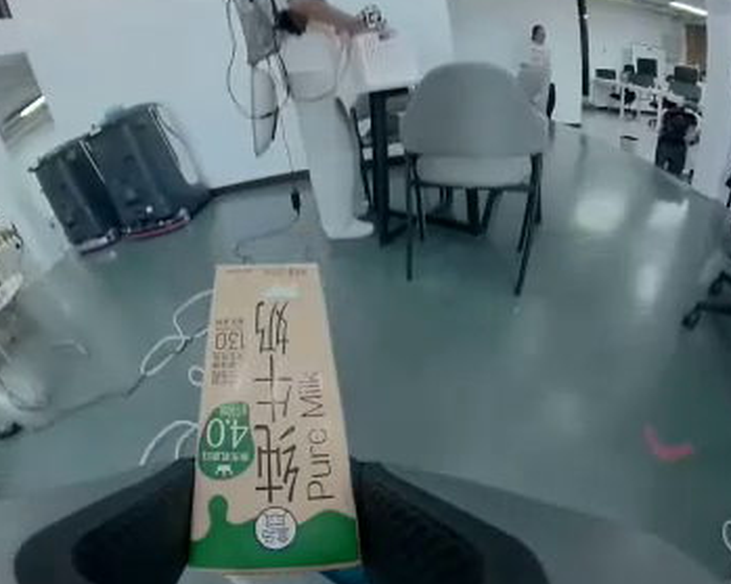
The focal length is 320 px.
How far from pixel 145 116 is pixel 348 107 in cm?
172.7

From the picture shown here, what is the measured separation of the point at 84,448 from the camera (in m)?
0.708

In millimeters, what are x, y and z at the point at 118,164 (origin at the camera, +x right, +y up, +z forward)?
(-1807, 1022, 1846)

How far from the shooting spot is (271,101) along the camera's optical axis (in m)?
1.221

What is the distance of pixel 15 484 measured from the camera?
0.552 metres

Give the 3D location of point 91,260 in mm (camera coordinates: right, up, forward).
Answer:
(-2277, 307, 2032)

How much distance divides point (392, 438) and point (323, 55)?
4.441 ft

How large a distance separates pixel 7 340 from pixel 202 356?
172.4 cm

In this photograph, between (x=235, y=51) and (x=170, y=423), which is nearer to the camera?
(x=170, y=423)

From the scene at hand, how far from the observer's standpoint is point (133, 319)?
1273 millimetres

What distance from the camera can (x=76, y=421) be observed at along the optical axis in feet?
2.590

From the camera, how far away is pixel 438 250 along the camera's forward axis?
147.4 cm

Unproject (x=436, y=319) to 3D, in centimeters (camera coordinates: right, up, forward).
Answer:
(24.7, -9.2, 111.0)

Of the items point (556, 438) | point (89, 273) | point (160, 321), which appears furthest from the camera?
point (89, 273)

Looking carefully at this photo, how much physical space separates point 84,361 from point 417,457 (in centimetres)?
142.7

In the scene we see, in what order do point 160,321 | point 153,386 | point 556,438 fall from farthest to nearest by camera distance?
point 160,321, point 153,386, point 556,438

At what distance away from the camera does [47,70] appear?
1.753 metres

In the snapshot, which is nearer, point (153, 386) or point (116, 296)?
point (153, 386)

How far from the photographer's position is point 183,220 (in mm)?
2203

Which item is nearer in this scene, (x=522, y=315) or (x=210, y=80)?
(x=522, y=315)

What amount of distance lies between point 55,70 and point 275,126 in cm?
287.8

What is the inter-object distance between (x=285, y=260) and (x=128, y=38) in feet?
8.268

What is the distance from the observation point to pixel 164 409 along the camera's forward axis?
33.56 inches
